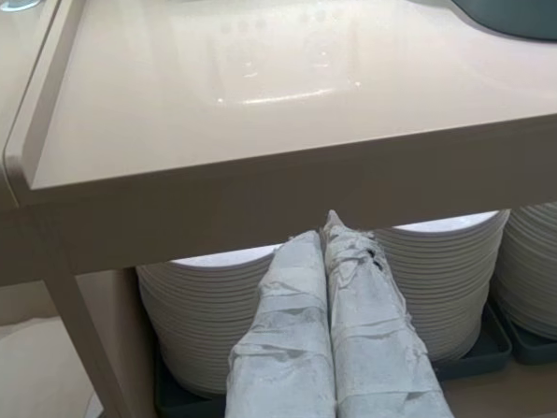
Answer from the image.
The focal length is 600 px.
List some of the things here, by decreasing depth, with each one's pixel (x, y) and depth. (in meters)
- white plate stack: [443, 269]; 0.757 m
- white plate stack: [198, 309]; 0.750 m

